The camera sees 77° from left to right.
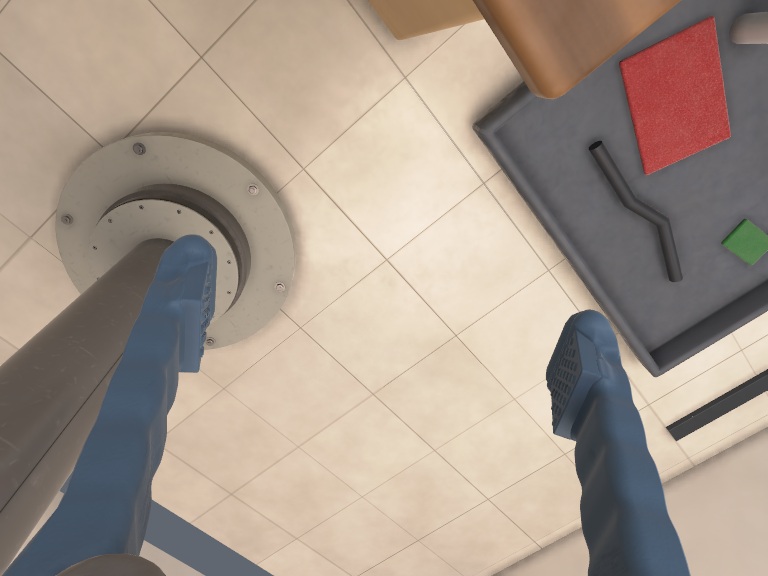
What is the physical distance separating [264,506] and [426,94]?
1.349 meters

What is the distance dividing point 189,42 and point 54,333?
0.644 metres

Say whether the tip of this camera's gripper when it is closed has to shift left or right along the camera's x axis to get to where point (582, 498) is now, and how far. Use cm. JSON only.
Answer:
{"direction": "right", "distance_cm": 4.8}

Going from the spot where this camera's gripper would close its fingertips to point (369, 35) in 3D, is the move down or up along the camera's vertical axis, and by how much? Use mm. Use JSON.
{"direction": "up", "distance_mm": 528}

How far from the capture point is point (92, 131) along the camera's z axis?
103.9 cm

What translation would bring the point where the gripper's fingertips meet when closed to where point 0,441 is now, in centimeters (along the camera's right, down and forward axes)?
(-40.5, 15.3, 32.6)

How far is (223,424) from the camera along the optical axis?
141.5 cm

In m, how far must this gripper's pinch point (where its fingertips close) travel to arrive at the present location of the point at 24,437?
0.547

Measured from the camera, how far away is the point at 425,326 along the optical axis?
51.28 inches

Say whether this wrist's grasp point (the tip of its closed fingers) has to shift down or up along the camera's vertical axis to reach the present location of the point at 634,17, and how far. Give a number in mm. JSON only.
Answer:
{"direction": "up", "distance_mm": 123}

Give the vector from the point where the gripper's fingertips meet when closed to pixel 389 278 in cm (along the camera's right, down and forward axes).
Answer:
(1.2, -3.3, 105.6)

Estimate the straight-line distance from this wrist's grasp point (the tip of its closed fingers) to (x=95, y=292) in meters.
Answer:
0.768

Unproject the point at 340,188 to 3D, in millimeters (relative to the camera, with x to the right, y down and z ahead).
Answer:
(-102, -233, 1123)

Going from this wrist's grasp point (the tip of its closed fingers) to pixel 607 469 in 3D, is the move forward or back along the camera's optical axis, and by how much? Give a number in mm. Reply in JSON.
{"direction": "back", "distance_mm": 67}

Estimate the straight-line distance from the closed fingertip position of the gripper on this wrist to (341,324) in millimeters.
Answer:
1119

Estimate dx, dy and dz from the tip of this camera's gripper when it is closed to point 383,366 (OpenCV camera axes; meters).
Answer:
(-0.003, 0.214, 1.177)

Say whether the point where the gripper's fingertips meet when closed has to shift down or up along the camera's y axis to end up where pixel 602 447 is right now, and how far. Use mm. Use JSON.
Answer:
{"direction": "down", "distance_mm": 32}

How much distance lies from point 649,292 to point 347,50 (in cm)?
97.2

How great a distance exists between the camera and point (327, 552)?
1.694m

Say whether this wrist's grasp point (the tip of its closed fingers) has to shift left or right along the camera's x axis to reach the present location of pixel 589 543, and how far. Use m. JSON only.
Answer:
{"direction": "right", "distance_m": 0.045}
